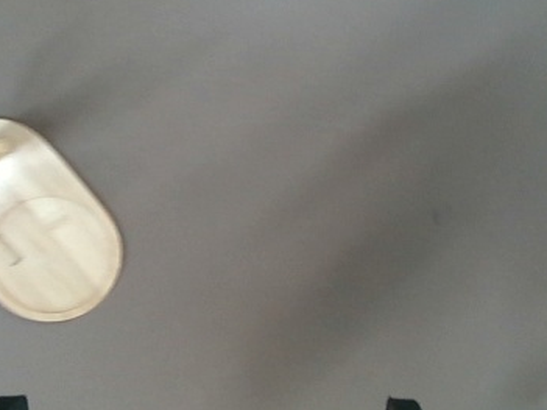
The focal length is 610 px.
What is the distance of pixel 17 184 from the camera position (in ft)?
1.891

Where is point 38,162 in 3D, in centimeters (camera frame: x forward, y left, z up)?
(57.9, 23.0, 4.1)

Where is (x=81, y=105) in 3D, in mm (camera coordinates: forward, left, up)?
(592, 191, 99)

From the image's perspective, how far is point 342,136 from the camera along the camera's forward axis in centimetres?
66.4

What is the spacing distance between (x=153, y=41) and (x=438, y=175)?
34.9 centimetres

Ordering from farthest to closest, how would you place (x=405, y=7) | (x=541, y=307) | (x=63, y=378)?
(x=541, y=307) > (x=405, y=7) > (x=63, y=378)

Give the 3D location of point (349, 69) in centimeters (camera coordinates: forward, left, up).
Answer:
(65.7, -8.1, 14.6)

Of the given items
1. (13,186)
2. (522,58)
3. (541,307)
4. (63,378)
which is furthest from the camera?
(541,307)

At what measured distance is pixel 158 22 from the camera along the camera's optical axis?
601 mm

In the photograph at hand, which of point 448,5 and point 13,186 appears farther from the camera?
point 448,5

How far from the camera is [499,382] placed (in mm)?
756

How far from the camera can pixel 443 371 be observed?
73.4cm

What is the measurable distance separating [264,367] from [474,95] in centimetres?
38.8

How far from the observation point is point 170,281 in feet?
2.088

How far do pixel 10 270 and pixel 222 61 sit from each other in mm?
299

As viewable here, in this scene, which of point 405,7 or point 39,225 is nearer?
point 39,225

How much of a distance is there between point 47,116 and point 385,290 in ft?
1.358

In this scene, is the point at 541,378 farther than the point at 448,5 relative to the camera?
Yes

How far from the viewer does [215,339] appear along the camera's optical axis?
2.157ft

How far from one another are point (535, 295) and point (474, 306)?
0.273 feet

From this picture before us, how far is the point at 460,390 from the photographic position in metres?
0.743

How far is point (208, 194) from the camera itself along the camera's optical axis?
0.635 meters

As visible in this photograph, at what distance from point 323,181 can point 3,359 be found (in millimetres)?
383
